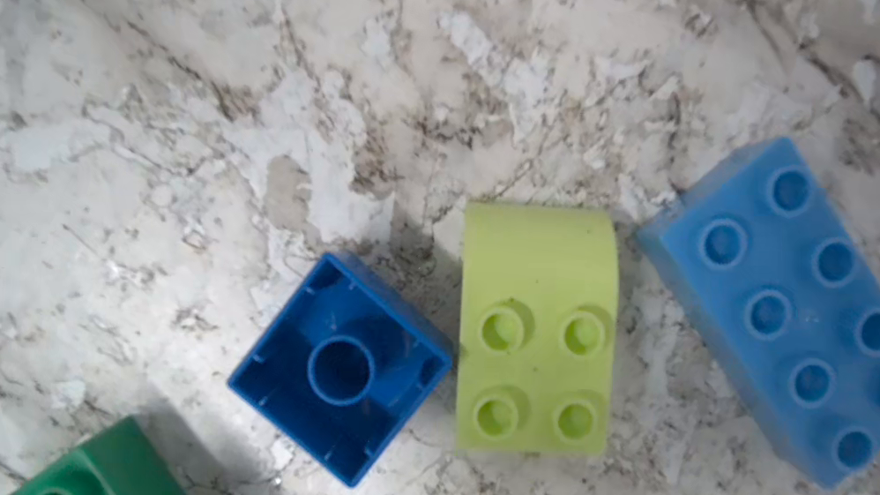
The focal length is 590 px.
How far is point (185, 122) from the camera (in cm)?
13.2
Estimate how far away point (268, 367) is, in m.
0.119
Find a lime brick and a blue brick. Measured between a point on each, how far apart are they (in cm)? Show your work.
Lime brick: at (539, 291), depth ≈ 11.9 cm
Blue brick: at (756, 258), depth ≈ 12.0 cm
Gap across the image ≈ 4.4 cm
Depth gap = 12.0 − 11.9 = 0.1 cm
Distance = √(gap across the image² + depth gap²) = √(4.4² + 0.1²) = 4.4 cm
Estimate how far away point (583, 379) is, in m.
0.122
